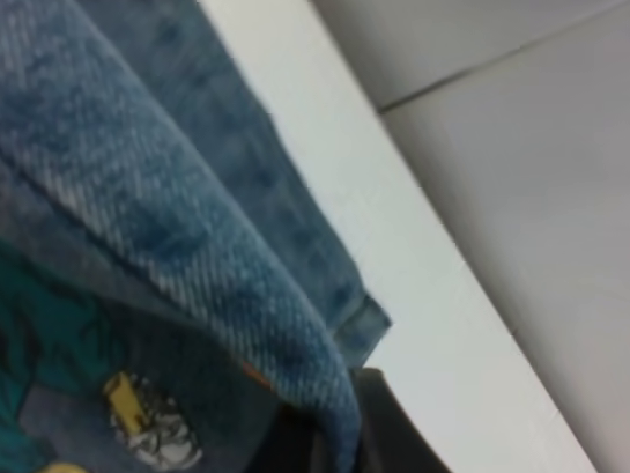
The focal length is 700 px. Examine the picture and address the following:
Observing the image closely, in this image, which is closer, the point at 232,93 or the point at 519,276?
the point at 232,93

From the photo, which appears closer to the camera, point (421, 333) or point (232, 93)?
point (232, 93)

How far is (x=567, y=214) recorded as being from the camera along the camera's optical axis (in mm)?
305

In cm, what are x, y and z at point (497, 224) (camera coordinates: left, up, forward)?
(-8.6, 0.5, 33.3)

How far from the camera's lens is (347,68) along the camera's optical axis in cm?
30.9

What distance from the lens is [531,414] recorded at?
1.143ft

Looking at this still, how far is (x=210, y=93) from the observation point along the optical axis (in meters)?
0.26

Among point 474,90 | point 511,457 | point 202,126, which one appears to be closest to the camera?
point 202,126

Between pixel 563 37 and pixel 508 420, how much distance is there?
6.98 inches

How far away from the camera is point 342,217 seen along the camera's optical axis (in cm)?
29.3

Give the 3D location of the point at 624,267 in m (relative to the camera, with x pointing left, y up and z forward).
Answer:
(-0.132, -0.013, 0.303)

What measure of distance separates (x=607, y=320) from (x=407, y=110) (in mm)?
133

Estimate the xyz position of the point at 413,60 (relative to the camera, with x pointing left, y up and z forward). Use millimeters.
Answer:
(-43, 76, 307)

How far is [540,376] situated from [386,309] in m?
0.12

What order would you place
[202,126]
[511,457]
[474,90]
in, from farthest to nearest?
[511,457]
[474,90]
[202,126]

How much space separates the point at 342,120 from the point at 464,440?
0.15m

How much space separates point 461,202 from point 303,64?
104 millimetres

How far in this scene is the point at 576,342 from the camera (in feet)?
1.14

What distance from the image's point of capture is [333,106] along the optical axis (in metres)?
0.30

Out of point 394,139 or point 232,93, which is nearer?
point 232,93

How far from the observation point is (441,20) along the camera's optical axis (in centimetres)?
28.7

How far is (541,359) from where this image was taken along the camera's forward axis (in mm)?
365

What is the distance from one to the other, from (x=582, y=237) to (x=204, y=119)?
6.68 inches
